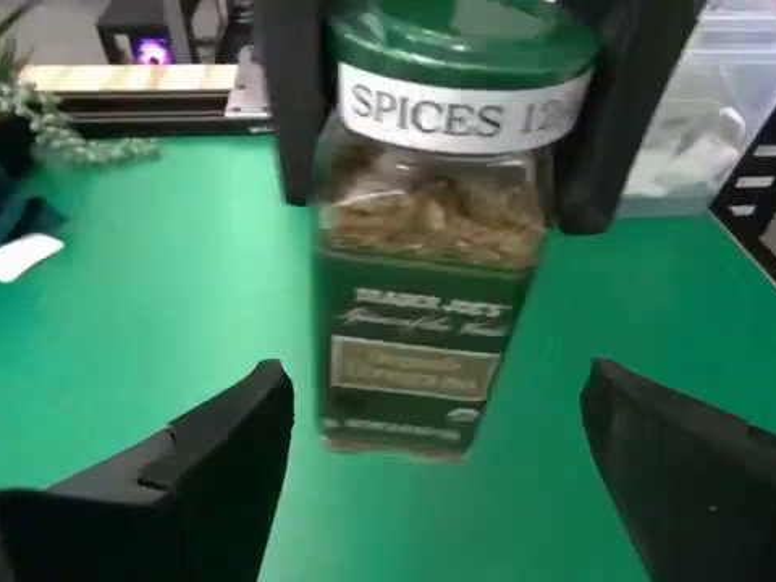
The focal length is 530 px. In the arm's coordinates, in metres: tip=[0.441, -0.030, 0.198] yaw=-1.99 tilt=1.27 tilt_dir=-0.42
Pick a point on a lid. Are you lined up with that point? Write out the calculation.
Lid: pixel (442, 42)
Spot straight below the gripper: (435, 388)
Error right in the image ≈ -0.004 m
Error up in the image ≈ -0.004 m
Image right, in the arm's axes = (cos(yaw), sin(yaw)) = (cos(-1.99), sin(-1.99)) = (-0.407, -0.913)
Image up, in the arm's axes = (-sin(yaw), cos(yaw)) = (0.913, -0.407)
Move = error right × image right + error up × image up = -0.004 × (-0.407, -0.913) + (-0.004) × (0.913, -0.407) = (-0.002, 0.005) m
Target = tip + move = (0.441, -0.030) + (-0.002, 0.005) = (0.439, -0.025) m
Distance to move = √((-0.002)² + 0.005²) = 0.005 m
Lined up (within 0.02 m)? 0.005 < 0.02, so yes
